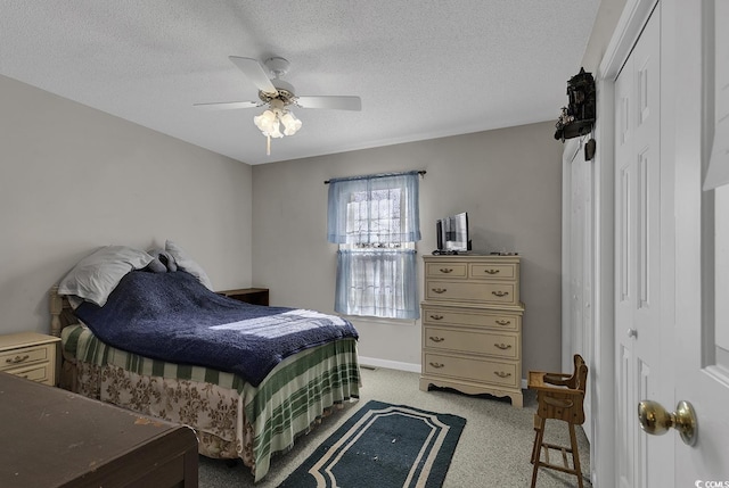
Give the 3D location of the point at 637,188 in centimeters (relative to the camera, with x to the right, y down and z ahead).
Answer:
(106, -22, 131)

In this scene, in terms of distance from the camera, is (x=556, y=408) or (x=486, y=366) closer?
(x=556, y=408)

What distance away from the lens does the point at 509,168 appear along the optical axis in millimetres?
3482

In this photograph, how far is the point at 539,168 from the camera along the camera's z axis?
337 centimetres

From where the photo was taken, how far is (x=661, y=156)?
1.06 meters

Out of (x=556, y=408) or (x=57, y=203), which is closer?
(x=556, y=408)

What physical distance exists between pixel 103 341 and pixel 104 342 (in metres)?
0.02

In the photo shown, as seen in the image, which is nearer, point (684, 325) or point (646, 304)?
point (684, 325)

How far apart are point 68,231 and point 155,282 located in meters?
0.82

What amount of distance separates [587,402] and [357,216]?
9.44 ft

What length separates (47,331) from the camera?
9.16ft

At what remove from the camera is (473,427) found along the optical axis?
2.56 meters

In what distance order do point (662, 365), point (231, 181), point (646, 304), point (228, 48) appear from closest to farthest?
1. point (662, 365)
2. point (646, 304)
3. point (228, 48)
4. point (231, 181)

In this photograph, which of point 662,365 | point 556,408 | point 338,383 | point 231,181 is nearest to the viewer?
point 662,365

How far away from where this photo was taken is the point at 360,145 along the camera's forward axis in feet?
13.5

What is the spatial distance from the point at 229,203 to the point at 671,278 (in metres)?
4.63

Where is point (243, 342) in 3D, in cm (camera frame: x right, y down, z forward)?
(-76, 62, 211)

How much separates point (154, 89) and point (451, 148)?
2.87 metres

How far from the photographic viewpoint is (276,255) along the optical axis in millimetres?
4750

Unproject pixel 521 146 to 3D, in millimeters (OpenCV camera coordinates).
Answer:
(1598, -999, 3443)

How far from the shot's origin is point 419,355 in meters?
3.84

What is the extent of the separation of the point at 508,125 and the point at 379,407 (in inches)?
118

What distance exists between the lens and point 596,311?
173 centimetres
